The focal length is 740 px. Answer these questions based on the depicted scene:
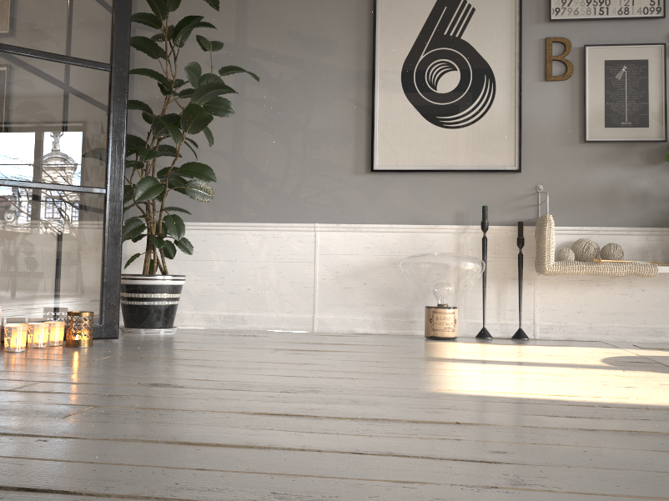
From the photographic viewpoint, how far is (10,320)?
2983 millimetres

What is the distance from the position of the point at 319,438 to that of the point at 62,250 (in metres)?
2.07

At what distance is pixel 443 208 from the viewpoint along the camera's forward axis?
4.04 meters

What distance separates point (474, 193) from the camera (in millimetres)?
4026

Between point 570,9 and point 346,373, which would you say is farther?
point 570,9

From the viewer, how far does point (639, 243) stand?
3.91 metres

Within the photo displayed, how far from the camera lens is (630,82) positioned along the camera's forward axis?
12.9 feet

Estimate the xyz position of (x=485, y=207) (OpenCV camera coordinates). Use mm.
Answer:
(792, -228, 3876)

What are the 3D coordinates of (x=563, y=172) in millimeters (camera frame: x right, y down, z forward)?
(1228, -417, 3974)

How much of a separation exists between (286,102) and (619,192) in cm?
188

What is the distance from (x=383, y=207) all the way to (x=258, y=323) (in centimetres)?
95

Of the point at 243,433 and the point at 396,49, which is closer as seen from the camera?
the point at 243,433

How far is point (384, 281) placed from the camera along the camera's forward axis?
407 cm

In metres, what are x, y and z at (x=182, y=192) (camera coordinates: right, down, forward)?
(-0.83, -0.31, 4.00)

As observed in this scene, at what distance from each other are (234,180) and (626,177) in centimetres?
213

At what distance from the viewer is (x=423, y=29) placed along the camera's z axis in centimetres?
407

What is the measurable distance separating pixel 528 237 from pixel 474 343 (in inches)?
29.9

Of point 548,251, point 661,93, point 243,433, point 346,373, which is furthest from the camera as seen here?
point 661,93

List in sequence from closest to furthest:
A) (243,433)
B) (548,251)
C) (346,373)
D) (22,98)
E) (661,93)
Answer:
(243,433)
(346,373)
(22,98)
(548,251)
(661,93)

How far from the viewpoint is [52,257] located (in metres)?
3.09

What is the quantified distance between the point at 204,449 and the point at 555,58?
10.9 feet

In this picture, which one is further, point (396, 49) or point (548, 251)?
point (396, 49)

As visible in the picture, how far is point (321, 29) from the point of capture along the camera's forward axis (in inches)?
164
